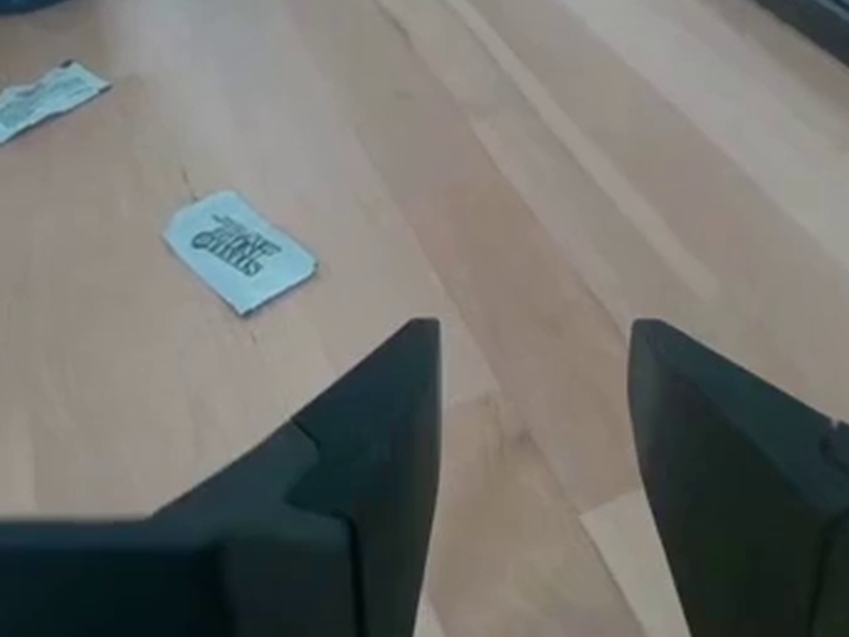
The left/right displacement of the pale green packet at 235,250 relative to the tool tip is 101 mm to the left.
Measured along the approach axis, the fingertips are short of the pale green packet at 235,250 by 188 mm.
